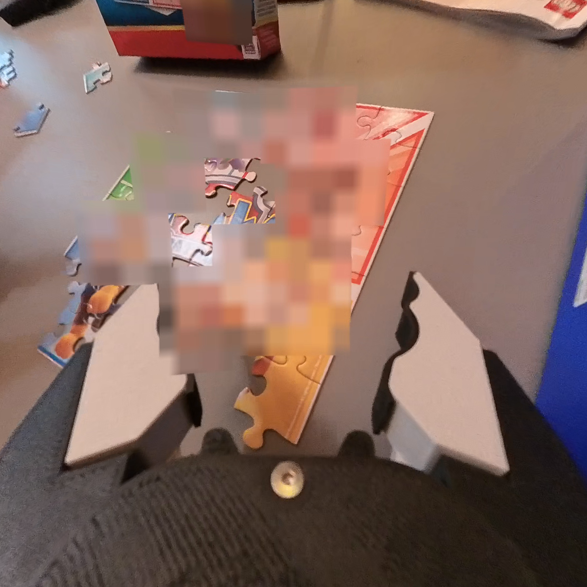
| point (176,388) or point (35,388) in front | point (176,388) |
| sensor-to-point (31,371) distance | 19 cm |
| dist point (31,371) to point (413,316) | 25 cm |
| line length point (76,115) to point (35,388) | 29 cm |
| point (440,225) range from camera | 16 cm |
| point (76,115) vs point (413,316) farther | point (76,115) |
